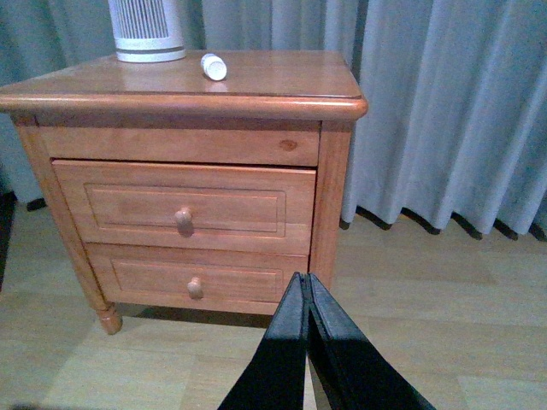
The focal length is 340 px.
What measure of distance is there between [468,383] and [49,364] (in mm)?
803

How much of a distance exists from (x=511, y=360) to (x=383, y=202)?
47.8cm

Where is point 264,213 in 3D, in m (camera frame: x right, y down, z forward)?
(-0.014, 0.006, 0.501)

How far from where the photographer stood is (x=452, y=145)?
862 mm

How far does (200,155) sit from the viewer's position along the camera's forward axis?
18.06 inches

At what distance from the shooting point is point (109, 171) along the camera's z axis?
19.02 inches

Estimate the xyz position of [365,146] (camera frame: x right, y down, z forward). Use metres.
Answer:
(0.242, -0.166, 0.901)

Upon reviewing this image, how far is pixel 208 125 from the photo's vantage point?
0.43 metres

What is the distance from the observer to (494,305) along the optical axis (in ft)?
2.57

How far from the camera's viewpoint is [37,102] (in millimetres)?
425

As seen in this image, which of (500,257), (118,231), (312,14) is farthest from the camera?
(500,257)

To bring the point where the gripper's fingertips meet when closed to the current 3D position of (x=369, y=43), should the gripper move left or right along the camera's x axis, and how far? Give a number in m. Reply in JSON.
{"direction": "right", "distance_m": 0.201}

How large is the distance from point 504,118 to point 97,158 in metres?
0.90

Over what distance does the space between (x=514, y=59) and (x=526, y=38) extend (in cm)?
4.5

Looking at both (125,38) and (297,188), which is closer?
(297,188)

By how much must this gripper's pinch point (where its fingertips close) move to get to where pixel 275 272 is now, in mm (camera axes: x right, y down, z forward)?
(-5, 84, 468)

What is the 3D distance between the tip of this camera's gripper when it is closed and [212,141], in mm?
373

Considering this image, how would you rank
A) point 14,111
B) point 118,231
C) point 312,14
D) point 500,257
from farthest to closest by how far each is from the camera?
1. point 500,257
2. point 312,14
3. point 118,231
4. point 14,111

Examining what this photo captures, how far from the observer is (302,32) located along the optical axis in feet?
2.48

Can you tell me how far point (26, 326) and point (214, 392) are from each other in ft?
1.50

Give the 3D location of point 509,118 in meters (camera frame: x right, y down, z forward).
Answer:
(0.572, -0.220, 0.817)

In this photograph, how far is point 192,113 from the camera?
0.41 m

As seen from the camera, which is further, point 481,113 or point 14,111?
point 481,113

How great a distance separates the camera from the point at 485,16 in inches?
27.88

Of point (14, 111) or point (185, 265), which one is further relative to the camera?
point (185, 265)

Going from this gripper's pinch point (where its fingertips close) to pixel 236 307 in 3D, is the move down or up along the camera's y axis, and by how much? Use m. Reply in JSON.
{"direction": "down", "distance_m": 0.162}

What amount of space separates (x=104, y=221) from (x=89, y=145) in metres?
0.13
